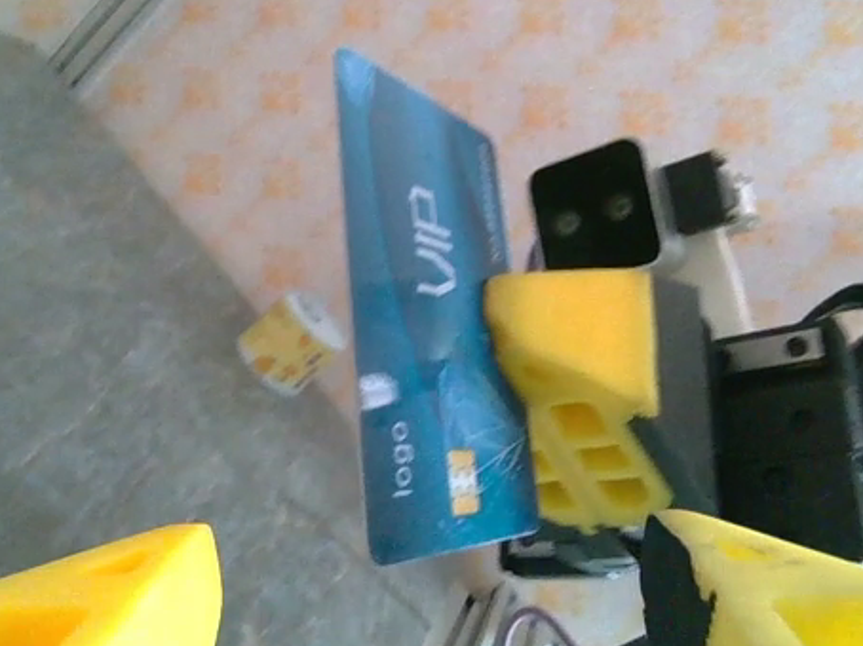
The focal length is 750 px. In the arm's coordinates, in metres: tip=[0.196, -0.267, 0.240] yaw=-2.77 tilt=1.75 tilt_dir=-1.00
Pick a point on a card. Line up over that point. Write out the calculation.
Card: pixel (422, 390)
Spot straight below the gripper: below the image
Error right in the image ≈ -0.008 m
Error up in the image ≈ 0.037 m
Image right, in the arm's axes = (cos(yaw), sin(yaw)) = (cos(-2.77), sin(-2.77)) = (-0.932, -0.363)
Image up, in the arm's axes = (-sin(yaw), cos(yaw)) = (0.363, -0.932)
Move = error right · image right + error up · image up = -0.008 · (-0.932, -0.363) + 0.037 · (0.363, -0.932) = (0.021, -0.032) m
New position = tip + move = (0.196, -0.267) + (0.021, -0.032) = (0.217, -0.299) m
Distance to move = √(0.021² + (-0.032)²) = 0.038 m
Lined up before the move (within 0.02 m)? 0.038 ≥ 0.02, so no
